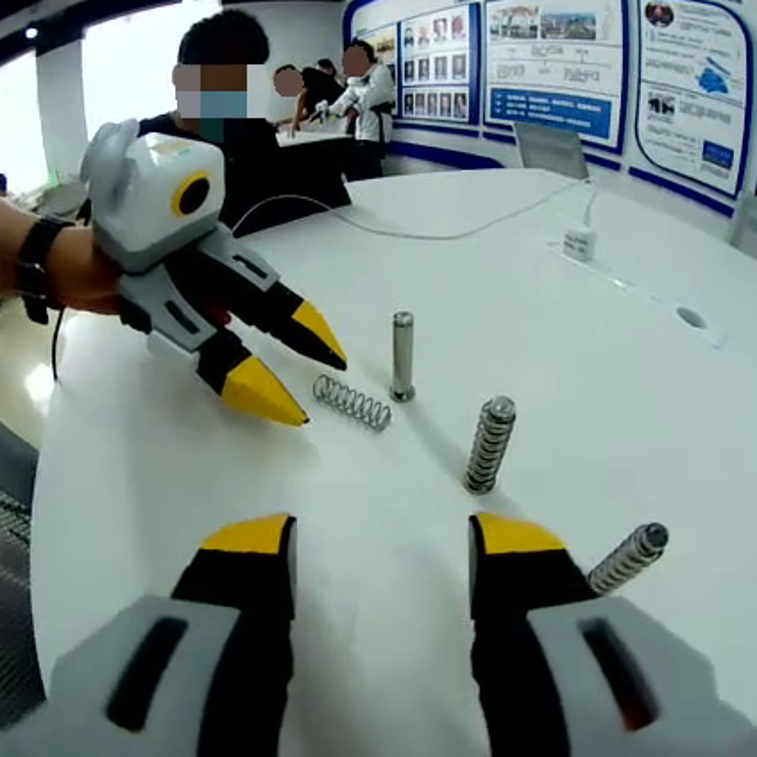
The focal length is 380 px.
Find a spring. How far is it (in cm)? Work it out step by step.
Position in the image: (353, 403)
Opposite edges: (314, 382), (388, 422)
Span in pixels = √((388 − 314)² + (422 − 382)²) = 84 px
Real span ≈ 5.2 cm
Distance from the camera = focal length × real span ÷ span in pixels = 380 × 5.2 ÷ 84 = 23.5 cm
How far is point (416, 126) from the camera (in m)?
3.193
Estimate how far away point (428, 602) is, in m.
0.131
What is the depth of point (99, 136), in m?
0.127
